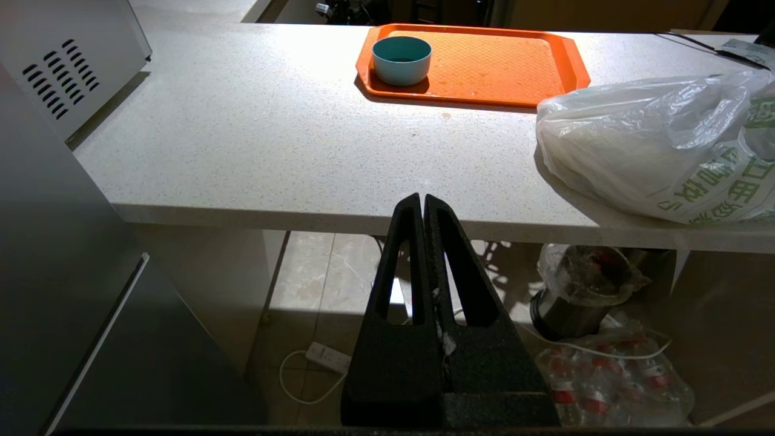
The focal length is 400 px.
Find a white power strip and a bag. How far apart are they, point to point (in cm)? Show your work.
White power strip: pixel (321, 355), depth ≈ 121.4 cm
Bag: pixel (657, 144), depth ≈ 44.0 cm
Difference across the image ≈ 70.8 cm
Depth difference = 121.4 - 44.0 = 77.4 cm
Total distance = √(difference across the image² + depth difference²) = √(70.8² + 77.4²) = 104.9 cm
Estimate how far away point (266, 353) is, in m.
1.238
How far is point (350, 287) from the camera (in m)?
1.404
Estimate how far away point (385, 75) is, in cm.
69.9
